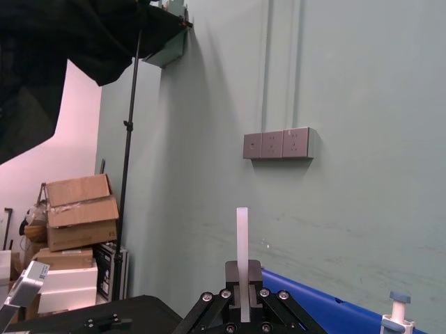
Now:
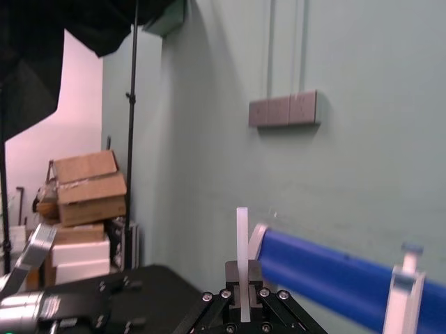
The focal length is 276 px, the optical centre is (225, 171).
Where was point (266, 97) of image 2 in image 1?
[260, 131]
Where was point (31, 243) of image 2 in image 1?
[23, 281]
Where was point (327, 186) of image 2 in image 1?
[319, 220]
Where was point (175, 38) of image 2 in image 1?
[174, 69]
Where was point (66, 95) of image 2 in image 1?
[63, 118]
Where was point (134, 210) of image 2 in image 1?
[125, 236]
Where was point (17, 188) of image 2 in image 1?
[5, 210]
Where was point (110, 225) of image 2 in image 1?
[99, 250]
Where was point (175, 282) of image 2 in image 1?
[165, 316]
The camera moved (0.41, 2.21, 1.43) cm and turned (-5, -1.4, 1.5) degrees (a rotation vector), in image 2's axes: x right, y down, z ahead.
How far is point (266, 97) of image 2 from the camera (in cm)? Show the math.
Match in image 1: (260, 131)
Lens distortion: small
With the camera's turn undone = (260, 131) rotated by (5, 1.4, -1.5) degrees = (266, 105)
Parallax in y = 105 - 97 = 8 px, too small to triangulate
Estimated depth ≈ 91.8 cm
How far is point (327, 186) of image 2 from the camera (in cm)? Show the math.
Match in image 1: (319, 220)
Lens distortion: small
With the camera's turn undone = (319, 220) rotated by (5, 1.4, -1.5) degrees = (326, 193)
Parallax in y = 193 - 186 = 7 px, too small to triangulate
Estimated depth ≈ 75.4 cm
